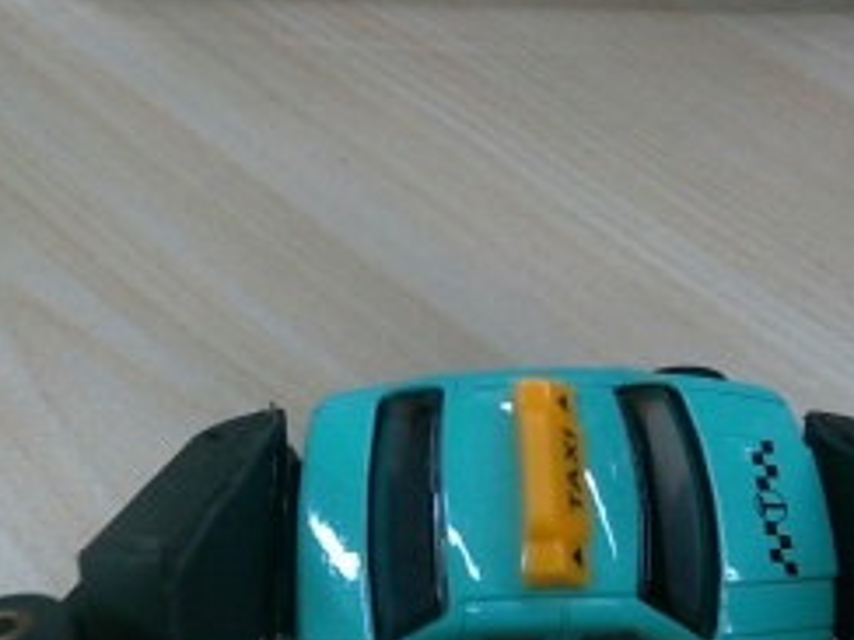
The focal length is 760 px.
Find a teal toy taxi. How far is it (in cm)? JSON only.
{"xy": [568, 522], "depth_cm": 7.3}
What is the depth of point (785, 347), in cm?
11.8
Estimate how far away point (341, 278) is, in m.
0.124
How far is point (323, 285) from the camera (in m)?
0.124
